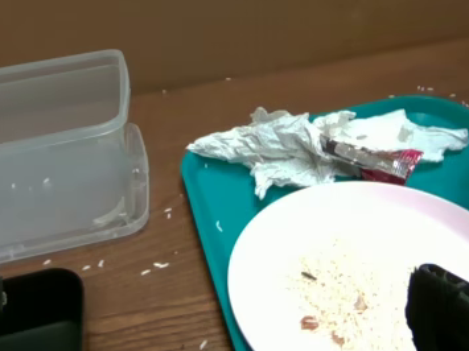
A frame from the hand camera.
Measured at the fingertips, my distance to the white plate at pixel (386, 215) is 26.8 cm.
